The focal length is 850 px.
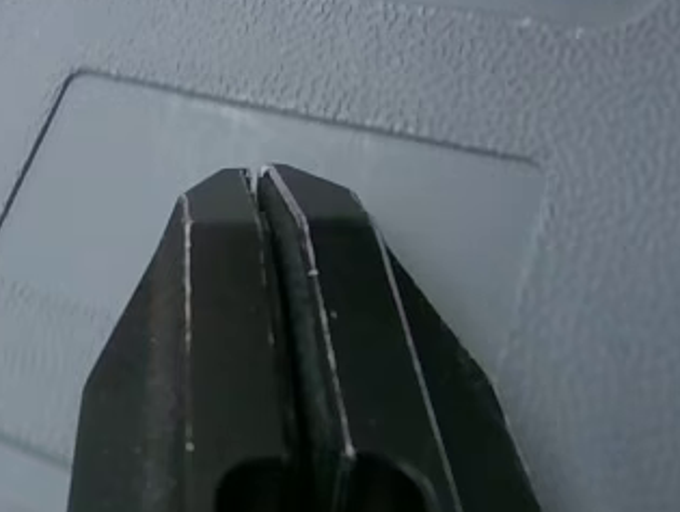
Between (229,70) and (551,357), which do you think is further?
(229,70)

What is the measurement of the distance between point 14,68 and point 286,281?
0.067 m

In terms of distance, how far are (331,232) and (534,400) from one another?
2.7cm

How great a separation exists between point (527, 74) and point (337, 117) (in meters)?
0.023

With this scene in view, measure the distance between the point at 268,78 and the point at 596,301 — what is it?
0.048m

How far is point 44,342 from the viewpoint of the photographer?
98 mm

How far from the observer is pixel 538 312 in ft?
0.298

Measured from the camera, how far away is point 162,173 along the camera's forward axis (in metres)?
0.106

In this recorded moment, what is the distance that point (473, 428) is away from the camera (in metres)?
0.063

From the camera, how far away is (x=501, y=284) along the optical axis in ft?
0.305

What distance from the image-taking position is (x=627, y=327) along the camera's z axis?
0.089 metres

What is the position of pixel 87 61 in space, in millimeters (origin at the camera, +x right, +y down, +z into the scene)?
(-36, -28, 115)

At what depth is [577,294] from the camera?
91 mm

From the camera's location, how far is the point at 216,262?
0.070 m

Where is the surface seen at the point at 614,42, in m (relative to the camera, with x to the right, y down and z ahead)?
(0.031, -0.024, 0.100)

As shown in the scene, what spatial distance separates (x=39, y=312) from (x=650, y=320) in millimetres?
68

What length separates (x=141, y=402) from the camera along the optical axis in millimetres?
61

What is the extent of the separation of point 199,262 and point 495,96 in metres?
0.047

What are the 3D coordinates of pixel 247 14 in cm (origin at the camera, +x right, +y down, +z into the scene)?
(-1.3, -3.3, 11.3)

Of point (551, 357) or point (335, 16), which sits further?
point (335, 16)

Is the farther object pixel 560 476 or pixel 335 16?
pixel 335 16
